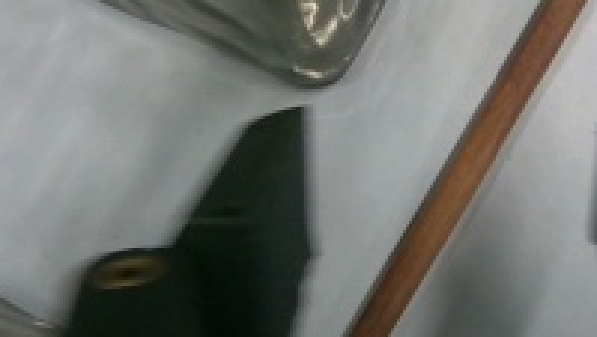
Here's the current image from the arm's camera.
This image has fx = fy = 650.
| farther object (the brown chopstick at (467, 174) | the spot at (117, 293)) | The brown chopstick at (467, 174) |
